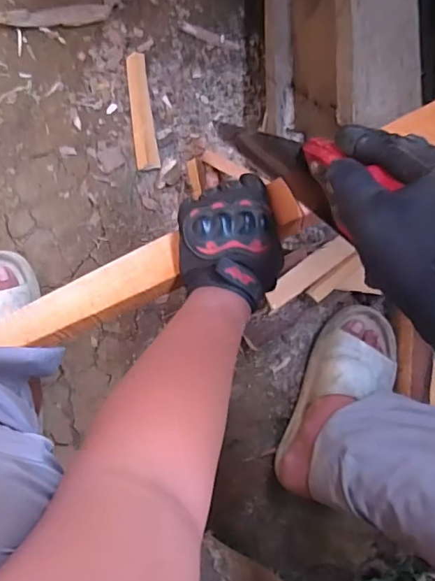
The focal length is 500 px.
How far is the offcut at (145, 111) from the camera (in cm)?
76.1
